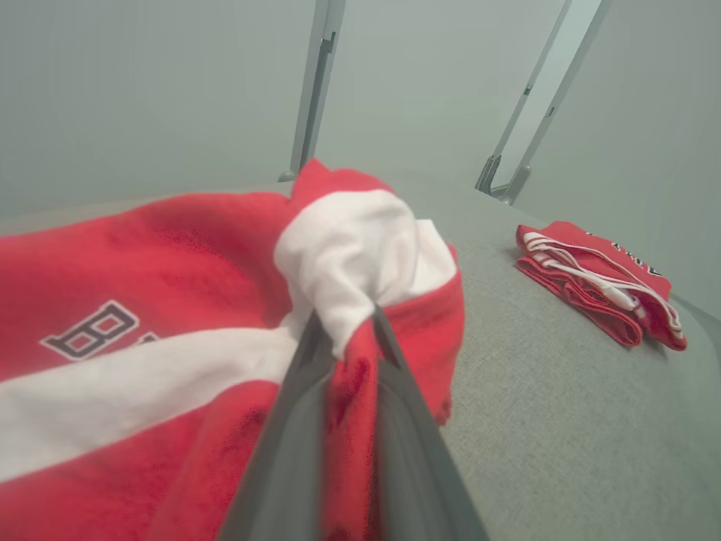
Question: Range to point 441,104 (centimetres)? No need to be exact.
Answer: About 104 cm.

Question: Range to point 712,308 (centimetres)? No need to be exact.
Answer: About 106 cm.

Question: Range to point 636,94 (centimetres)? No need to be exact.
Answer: About 109 cm.

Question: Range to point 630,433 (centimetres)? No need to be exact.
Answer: About 25 cm.

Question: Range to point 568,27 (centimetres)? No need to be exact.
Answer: About 119 cm.

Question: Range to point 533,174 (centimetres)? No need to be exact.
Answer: About 136 cm.

